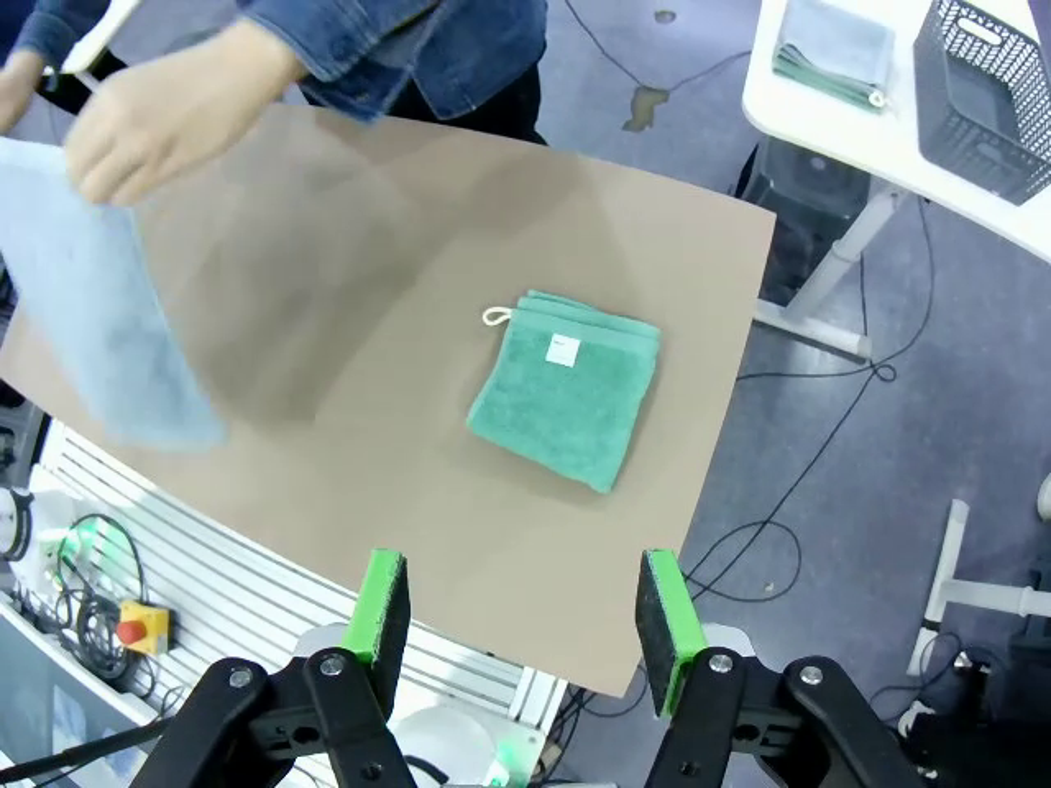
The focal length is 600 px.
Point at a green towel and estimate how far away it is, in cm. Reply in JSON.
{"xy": [560, 401], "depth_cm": 63.0}
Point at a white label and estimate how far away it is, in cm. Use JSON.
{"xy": [564, 348], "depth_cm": 64.6}
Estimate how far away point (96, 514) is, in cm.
84.1
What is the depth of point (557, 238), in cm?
70.0
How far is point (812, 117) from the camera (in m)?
0.710
